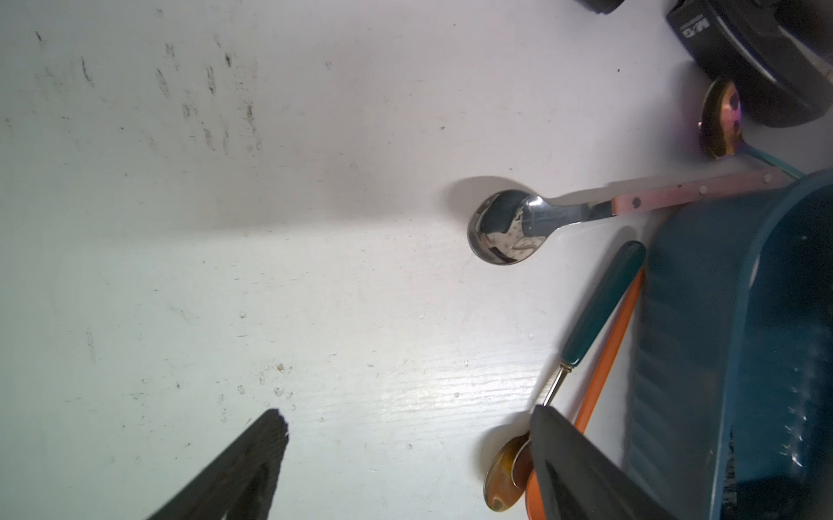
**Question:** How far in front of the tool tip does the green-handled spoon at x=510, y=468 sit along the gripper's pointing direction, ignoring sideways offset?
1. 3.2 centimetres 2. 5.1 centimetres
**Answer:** 2

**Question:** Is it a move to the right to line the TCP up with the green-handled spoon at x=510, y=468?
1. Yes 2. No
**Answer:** 1

